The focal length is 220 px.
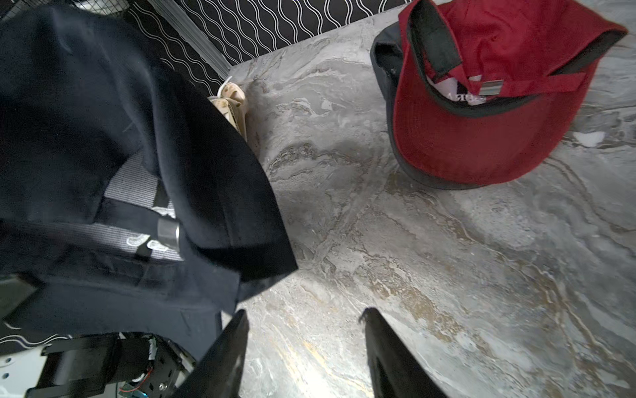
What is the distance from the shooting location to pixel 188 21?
0.715 metres

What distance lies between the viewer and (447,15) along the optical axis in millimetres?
294

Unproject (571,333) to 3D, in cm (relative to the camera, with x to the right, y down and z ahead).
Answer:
(22.6, 11.1, 19.1)

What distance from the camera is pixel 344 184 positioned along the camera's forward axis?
36.6 centimetres

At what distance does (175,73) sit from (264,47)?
0.705 m

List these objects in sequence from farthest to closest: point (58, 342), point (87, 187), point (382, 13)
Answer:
point (382, 13) > point (58, 342) > point (87, 187)

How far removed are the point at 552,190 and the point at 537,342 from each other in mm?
142

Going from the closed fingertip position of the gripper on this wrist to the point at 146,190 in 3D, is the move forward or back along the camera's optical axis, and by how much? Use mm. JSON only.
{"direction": "forward", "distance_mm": 56}

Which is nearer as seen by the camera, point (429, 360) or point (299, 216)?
point (429, 360)

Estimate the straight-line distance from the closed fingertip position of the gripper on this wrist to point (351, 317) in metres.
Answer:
0.218

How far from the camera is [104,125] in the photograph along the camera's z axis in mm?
139

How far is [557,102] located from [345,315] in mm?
312

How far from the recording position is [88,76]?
5.38 inches

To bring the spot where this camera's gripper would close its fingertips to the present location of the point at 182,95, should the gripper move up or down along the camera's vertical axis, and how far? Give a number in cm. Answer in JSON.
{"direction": "up", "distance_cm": 9.9}

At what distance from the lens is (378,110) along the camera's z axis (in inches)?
15.31

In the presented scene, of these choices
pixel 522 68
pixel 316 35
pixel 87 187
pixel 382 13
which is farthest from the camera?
pixel 316 35

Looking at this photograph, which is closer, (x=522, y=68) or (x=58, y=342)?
(x=522, y=68)

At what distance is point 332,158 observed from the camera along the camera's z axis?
0.401 m

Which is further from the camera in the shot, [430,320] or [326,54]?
[326,54]

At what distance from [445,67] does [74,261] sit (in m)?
0.422

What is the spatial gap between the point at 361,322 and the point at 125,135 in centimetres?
29.2

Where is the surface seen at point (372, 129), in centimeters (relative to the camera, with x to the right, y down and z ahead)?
(11.0, -10.3, 37.9)

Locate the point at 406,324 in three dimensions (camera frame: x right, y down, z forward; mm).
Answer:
(112, 137, 252)

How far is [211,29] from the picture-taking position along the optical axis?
726 mm

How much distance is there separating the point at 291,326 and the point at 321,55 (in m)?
0.546

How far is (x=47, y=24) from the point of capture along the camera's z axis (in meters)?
0.119

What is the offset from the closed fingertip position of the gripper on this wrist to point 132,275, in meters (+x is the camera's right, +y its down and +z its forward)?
(-0.136, 0.007, 0.076)
